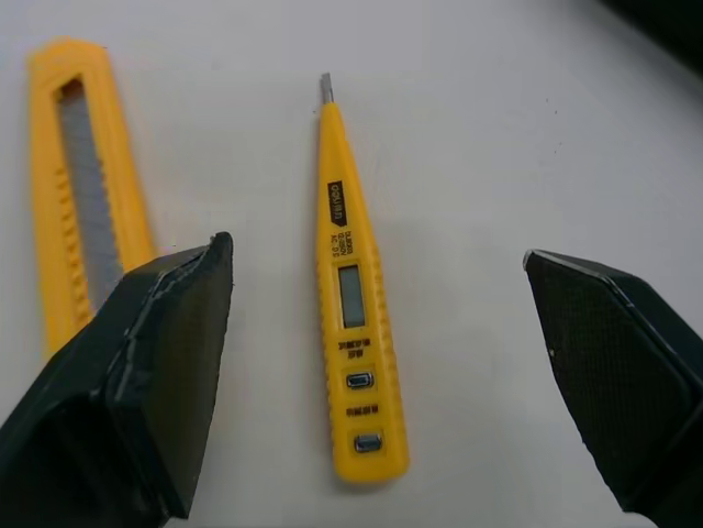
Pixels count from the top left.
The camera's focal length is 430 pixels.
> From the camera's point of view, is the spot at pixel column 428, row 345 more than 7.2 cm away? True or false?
True
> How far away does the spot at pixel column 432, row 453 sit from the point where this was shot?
Approximately 10.9 cm
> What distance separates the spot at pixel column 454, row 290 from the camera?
Approximately 12.6 cm
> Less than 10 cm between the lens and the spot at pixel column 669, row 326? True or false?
True
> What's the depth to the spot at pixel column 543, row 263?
Approximately 9.3 cm
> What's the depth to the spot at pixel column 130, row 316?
Approximately 6.2 cm
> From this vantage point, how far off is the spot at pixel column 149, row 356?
Approximately 5.8 cm
